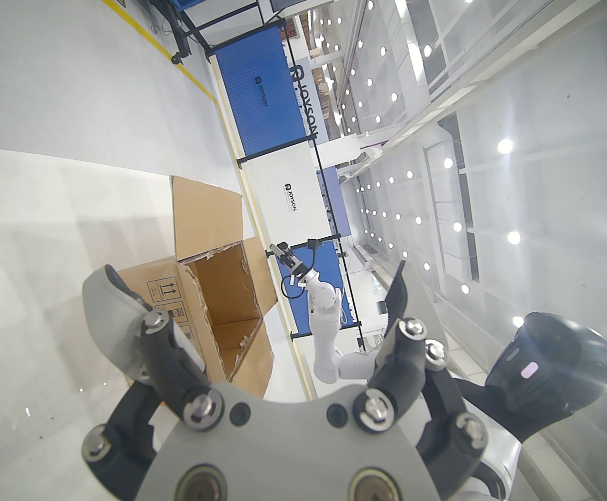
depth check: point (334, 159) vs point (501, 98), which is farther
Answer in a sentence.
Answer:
Out of point (334, 159) and point (501, 98), the one further from the camera is point (334, 159).
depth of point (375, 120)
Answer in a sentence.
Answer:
The distance from the camera to point (375, 120) comes out to 6.44 metres.
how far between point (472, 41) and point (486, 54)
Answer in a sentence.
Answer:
The real-world distance between point (472, 41) and point (486, 54) is approximately 0.42 metres.
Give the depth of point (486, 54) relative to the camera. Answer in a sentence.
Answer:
In this image, the depth of point (486, 54) is roughly 3.07 metres.
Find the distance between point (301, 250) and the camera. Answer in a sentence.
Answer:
The camera is separated from point (301, 250) by 3.30 metres.
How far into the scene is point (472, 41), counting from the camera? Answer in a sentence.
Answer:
The depth of point (472, 41) is 3.23 metres.
